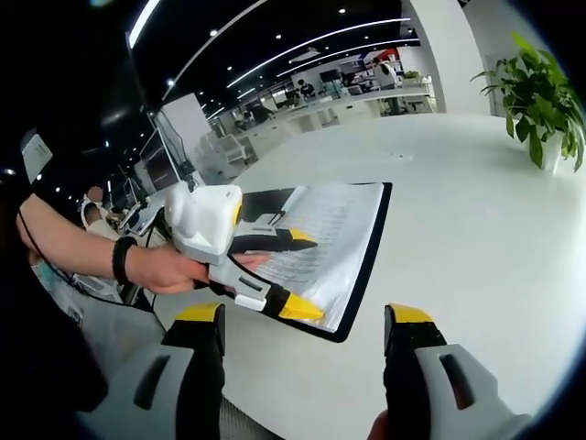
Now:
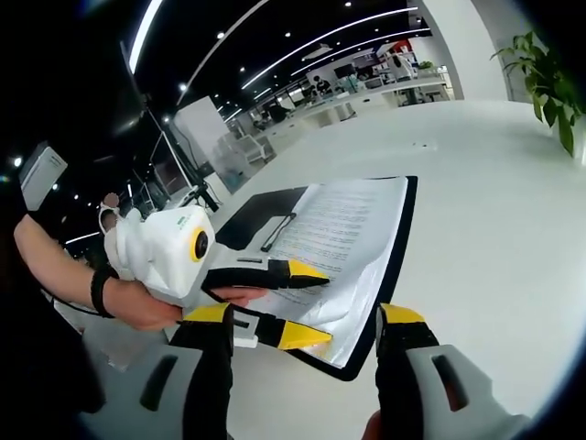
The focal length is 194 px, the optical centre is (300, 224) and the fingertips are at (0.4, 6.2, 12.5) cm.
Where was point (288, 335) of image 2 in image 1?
[290, 301]
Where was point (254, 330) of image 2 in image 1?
[264, 294]
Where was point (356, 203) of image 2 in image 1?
[338, 203]
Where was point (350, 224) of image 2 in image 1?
[333, 220]
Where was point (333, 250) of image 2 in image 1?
[320, 241]
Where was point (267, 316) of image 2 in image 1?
[275, 286]
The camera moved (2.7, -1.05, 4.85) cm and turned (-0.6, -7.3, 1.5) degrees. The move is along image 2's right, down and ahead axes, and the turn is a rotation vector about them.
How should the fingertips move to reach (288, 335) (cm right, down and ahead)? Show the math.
Same point in image 1: (290, 301)
Lens distortion: too large to triangulate
Depth by eye ≈ 14.2 cm
Right of the camera ≈ -0.9 cm
Down from the camera ≈ 9.2 cm
Offset = (right, down, depth) - fingertips = (-0.9, 9.2, 14.2) - (0.4, 6.2, 12.5) = (-1.3, 3.0, 1.7) cm
Between the fingers? no
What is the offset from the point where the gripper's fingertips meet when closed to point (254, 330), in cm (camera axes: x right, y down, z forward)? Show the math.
Same point in image 1: (264, 294)
Lens distortion: too large to triangulate
Depth by eye ≈ 13.8 cm
Right of the camera ≈ -3.8 cm
Down from the camera ≈ 8.7 cm
Offset = (right, down, depth) - fingertips = (-3.8, 8.7, 13.8) - (0.4, 6.2, 12.5) = (-4.2, 2.5, 1.3) cm
Between the fingers? no
